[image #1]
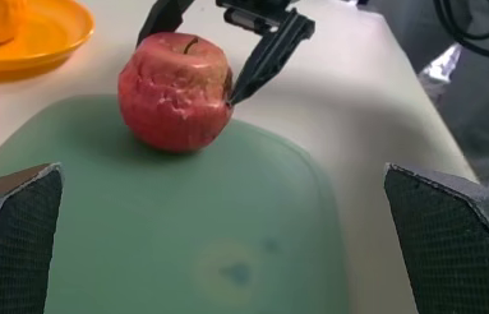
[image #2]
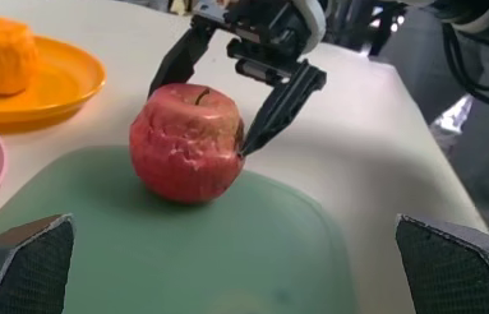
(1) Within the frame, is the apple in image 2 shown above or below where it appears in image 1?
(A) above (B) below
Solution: (B) below
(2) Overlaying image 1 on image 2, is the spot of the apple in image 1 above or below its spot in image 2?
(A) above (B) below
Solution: (A) above
